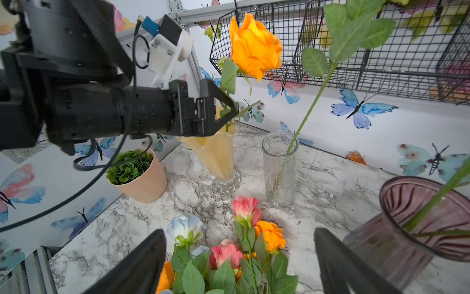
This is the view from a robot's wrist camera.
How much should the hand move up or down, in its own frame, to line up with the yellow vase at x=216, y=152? down: 8.6 cm
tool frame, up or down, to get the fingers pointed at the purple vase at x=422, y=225 down
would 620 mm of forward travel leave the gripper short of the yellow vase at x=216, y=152 no
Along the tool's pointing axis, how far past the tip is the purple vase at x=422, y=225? 9.5 cm
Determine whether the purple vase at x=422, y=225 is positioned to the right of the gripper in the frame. yes
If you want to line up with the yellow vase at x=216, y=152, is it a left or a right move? left
